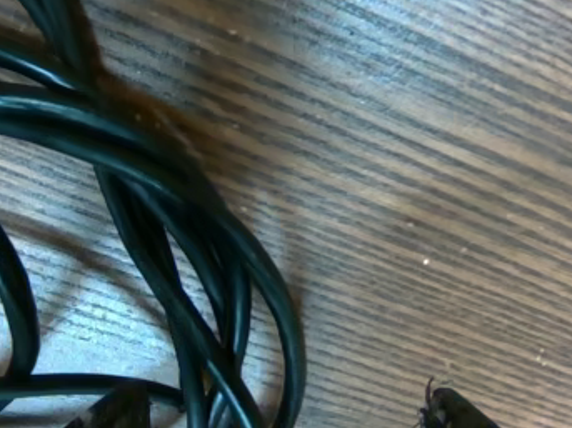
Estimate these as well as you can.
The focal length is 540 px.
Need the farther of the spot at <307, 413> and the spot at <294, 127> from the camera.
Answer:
spot at <307, 413>
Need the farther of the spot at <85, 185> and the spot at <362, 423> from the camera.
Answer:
spot at <362, 423>
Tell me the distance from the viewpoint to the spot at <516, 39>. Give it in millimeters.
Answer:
110
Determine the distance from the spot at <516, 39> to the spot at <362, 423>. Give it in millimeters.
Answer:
99
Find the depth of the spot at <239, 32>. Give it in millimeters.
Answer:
106
